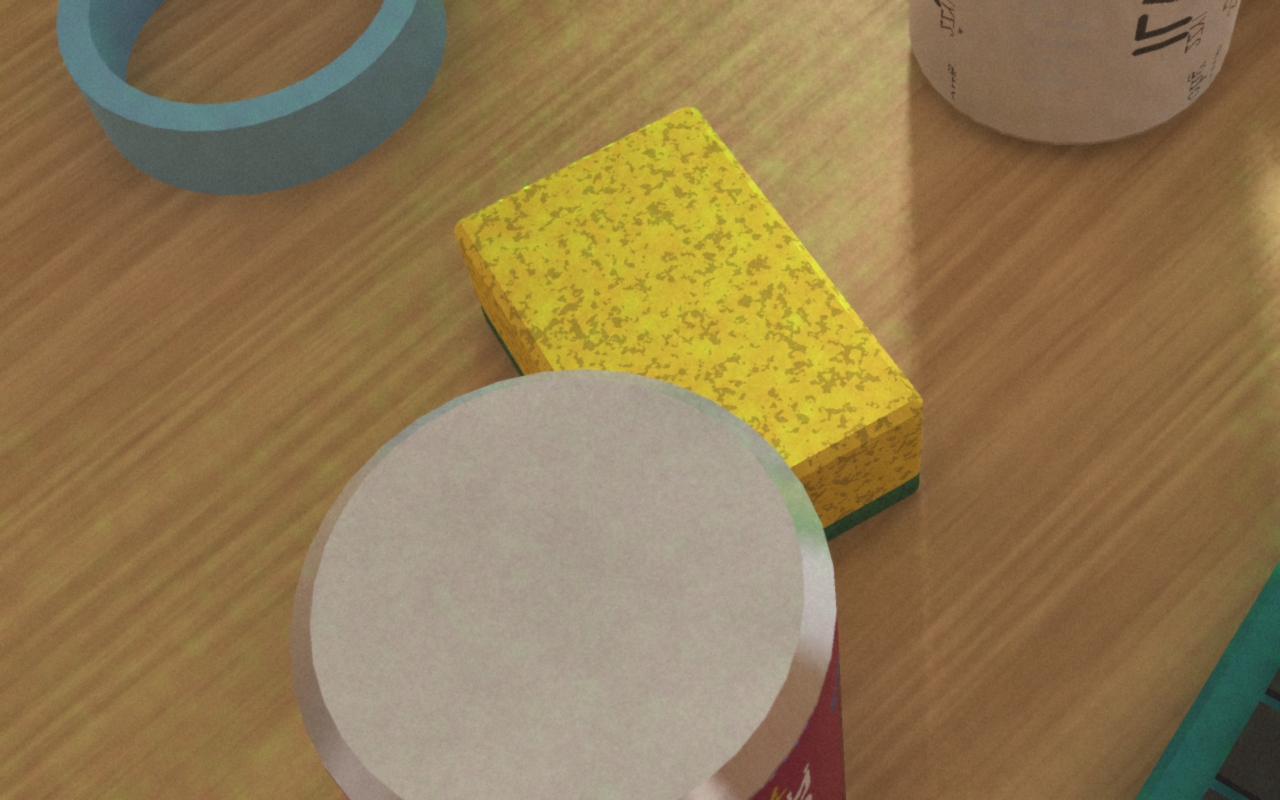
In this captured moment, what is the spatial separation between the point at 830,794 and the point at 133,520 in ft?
0.59

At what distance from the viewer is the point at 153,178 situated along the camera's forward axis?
0.41 metres

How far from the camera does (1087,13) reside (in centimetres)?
34.6

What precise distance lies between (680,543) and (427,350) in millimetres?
166

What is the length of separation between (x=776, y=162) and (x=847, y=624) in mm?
117

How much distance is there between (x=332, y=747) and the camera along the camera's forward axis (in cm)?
21.8

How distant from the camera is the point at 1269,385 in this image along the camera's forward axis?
0.35 meters

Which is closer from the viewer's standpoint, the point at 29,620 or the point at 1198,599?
the point at 1198,599

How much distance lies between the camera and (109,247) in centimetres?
40.6

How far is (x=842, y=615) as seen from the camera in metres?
0.34

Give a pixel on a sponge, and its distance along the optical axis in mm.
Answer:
(699, 307), 334 mm

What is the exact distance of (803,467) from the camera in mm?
314

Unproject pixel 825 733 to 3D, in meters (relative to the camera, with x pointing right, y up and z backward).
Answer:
(0.025, -0.046, -0.231)

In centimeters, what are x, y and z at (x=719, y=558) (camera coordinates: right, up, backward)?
(1.0, -2.1, -22.3)

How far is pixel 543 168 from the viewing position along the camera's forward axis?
1.320 feet

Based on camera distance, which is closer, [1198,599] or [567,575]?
[567,575]

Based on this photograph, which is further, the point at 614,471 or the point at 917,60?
the point at 917,60

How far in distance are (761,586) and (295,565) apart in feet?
0.53
